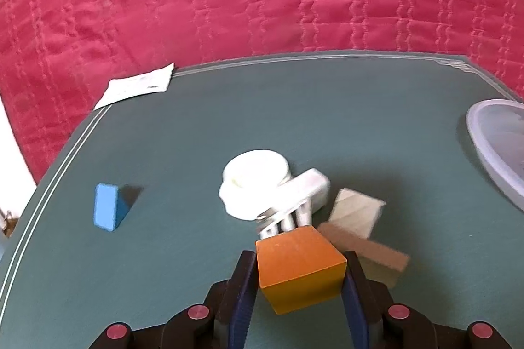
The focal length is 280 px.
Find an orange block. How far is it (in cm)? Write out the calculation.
Location: (300, 266)
Endpoints: (259, 281), (341, 254)
Size in pixels = sqrt((341 - 259)**2 + (281 - 254)**2) = 86 px
Real size ~ 3.2 cm
Depth = focal length * real size / size in pixels = 280 * 3.2 / 86 = 10.4 cm
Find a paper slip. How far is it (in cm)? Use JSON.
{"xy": [152, 82], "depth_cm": 43.0}
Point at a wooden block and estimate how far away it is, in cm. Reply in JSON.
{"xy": [390, 262], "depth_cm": 15.3}
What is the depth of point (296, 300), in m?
0.100
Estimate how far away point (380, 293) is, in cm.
8.6
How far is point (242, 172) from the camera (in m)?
0.219
